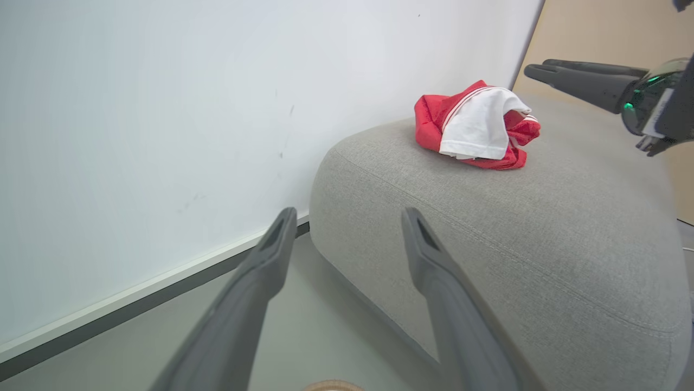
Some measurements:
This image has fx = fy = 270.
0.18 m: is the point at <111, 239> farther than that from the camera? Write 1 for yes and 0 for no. 1
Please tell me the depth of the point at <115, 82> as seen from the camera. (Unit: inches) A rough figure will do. about 13 in
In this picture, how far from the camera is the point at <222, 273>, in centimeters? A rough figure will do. about 58 cm
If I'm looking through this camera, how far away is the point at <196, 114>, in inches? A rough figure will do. about 16 in
